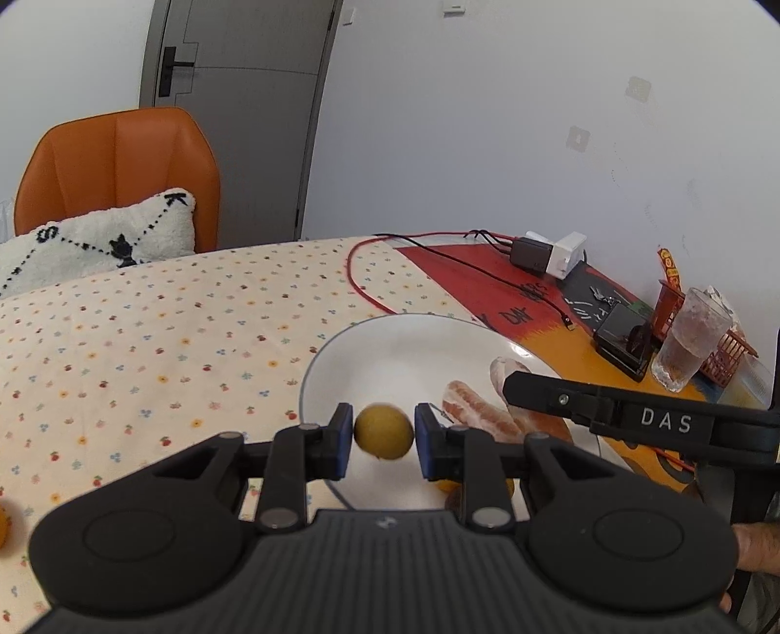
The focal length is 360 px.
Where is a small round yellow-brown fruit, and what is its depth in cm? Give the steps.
Pixel: (383, 440)
Edge pixels: (372, 455), (396, 407)
Span in the image = √((396 − 372)² + (455 − 407)²) = 54 px
True span ≈ 2.2 cm
Depth = focal length × true span ÷ span in the image = 360 × 2.2 ÷ 54 = 14.7 cm
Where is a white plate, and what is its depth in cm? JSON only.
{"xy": [312, 380], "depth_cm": 22.0}
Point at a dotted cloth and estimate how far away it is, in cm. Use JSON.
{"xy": [171, 341], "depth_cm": 26.6}
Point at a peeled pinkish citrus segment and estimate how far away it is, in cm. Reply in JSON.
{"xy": [480, 414], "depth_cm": 24.2}
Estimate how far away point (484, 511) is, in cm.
6.2
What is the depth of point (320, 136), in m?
1.621
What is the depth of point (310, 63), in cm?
140.4
